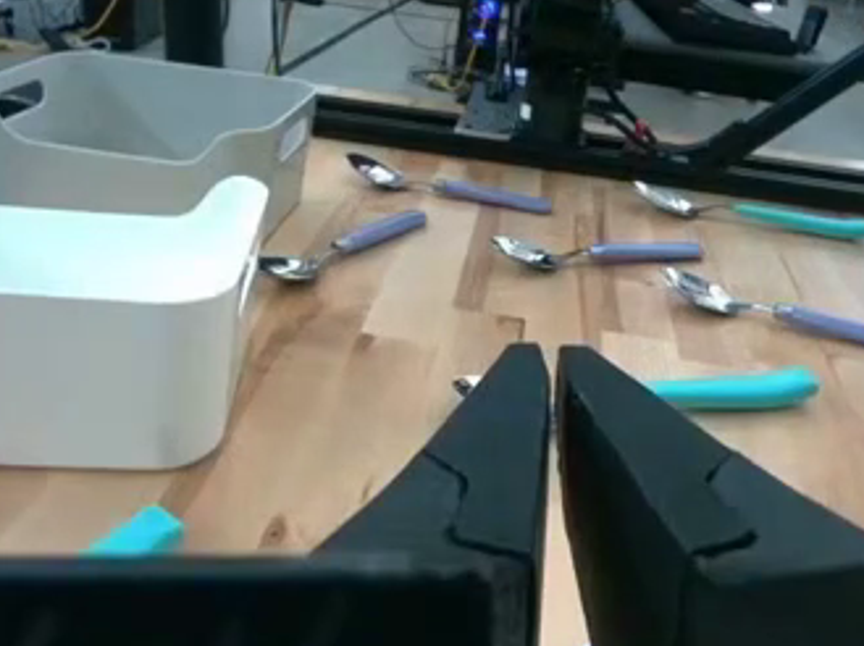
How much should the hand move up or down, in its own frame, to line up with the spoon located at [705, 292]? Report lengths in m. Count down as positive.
0.160
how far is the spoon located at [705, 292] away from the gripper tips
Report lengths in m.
0.437
